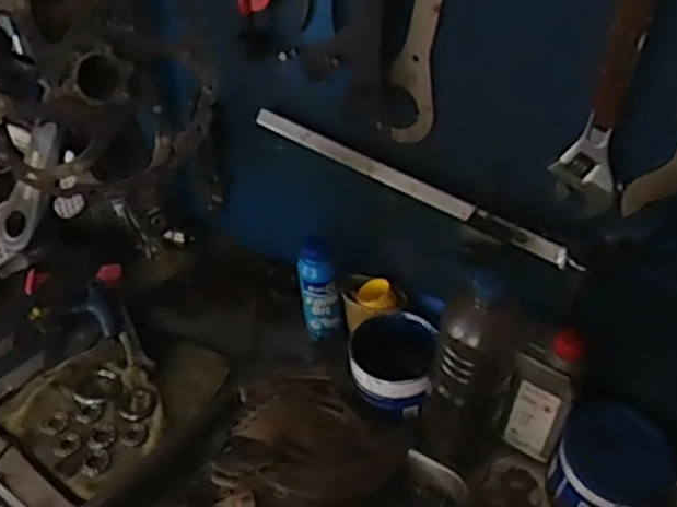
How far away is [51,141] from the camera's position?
1.996 ft

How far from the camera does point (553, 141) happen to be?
60.3 cm

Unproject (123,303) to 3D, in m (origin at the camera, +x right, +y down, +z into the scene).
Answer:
(-0.275, 0.064, 0.906)

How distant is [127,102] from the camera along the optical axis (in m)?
0.57

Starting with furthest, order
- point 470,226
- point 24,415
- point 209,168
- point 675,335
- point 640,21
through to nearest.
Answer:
1. point 209,168
2. point 24,415
3. point 470,226
4. point 675,335
5. point 640,21

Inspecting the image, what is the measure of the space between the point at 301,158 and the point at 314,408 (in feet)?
0.95

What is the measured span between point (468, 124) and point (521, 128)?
5.8 cm

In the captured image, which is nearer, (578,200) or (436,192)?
(578,200)

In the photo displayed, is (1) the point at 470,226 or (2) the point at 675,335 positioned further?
(1) the point at 470,226

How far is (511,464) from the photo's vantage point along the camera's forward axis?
0.76 m

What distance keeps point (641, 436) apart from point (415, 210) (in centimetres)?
31.5

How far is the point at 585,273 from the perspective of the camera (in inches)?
25.06

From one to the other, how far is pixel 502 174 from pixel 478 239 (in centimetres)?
6.7

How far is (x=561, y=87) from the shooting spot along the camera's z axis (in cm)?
56.0

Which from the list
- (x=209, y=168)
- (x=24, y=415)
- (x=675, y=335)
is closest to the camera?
(x=675, y=335)

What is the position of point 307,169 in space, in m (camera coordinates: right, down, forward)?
(-0.036, -0.100, 0.841)

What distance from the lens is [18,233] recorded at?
0.61 meters

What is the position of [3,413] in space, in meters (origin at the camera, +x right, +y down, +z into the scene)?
(-0.380, 0.182, 0.809)

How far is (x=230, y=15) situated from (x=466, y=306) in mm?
411

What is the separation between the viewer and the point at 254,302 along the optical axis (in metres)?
0.94

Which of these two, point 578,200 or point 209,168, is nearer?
point 578,200

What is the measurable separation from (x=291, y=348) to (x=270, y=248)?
0.505 ft

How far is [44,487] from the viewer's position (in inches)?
29.43
